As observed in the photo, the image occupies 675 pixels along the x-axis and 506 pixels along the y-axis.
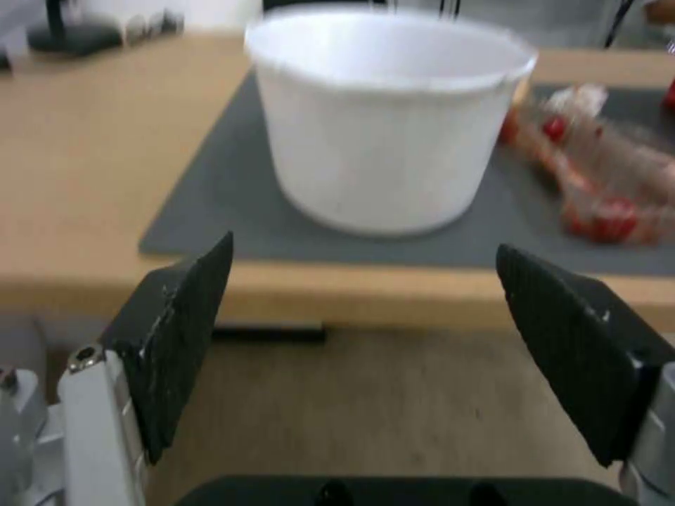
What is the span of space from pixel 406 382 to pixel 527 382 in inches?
14.87

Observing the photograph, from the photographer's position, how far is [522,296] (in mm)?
110

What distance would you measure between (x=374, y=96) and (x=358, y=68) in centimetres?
19.4

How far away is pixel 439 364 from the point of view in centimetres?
108.6

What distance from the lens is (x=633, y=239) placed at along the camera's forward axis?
27.1 cm

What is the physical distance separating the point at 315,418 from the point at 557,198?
79.2cm

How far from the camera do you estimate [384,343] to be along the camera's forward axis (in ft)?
3.772

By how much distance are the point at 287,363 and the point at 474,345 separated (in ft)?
2.041

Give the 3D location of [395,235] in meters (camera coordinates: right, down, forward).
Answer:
(0.047, -0.012, 0.274)

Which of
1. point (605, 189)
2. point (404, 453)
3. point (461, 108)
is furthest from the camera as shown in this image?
point (404, 453)

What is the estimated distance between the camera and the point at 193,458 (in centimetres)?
88.1

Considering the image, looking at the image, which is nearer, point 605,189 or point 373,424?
point 605,189

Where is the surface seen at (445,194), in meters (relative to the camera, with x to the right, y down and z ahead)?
(0.084, -0.036, 0.262)

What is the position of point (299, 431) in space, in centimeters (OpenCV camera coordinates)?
(-10.2, 35.8, 92.9)

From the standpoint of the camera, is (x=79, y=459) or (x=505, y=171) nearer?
(x=79, y=459)

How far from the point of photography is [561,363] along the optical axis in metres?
0.093

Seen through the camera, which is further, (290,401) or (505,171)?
(290,401)

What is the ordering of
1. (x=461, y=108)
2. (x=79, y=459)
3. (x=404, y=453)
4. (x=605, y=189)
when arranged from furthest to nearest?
(x=404, y=453), (x=605, y=189), (x=461, y=108), (x=79, y=459)

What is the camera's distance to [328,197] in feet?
0.871

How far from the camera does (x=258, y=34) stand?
284 mm

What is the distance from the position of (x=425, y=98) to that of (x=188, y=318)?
0.556 feet

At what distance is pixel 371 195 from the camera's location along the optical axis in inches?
9.93

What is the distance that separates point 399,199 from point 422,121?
0.168 ft
